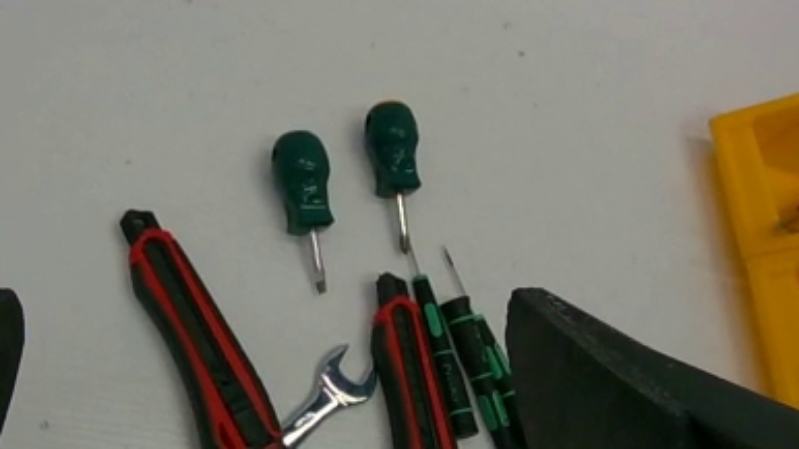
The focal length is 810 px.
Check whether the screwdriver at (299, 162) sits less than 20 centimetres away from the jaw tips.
nope

